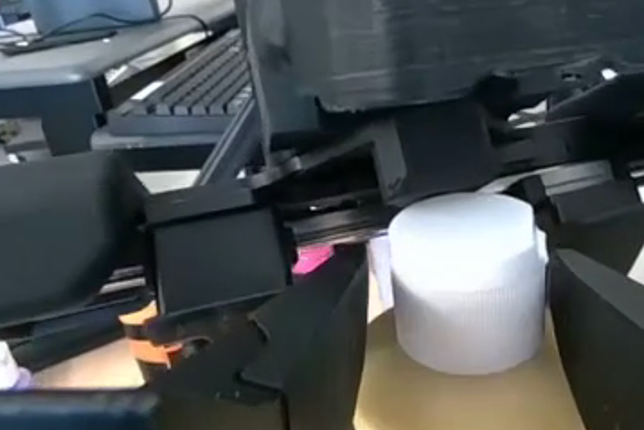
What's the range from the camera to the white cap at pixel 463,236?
approximately 0.099 m
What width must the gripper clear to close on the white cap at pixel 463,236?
approximately 0.026 m
